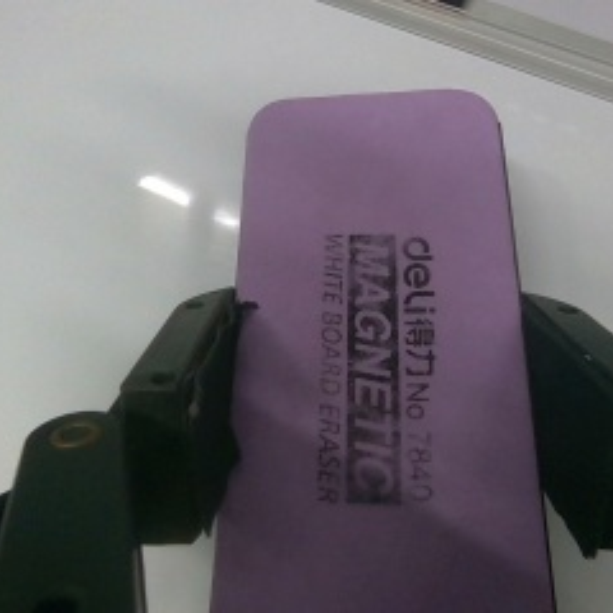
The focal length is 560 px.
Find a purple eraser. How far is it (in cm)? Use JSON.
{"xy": [381, 519], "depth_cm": 7.7}
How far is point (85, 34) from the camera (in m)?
0.162
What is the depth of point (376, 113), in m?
0.096
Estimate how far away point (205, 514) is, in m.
0.074
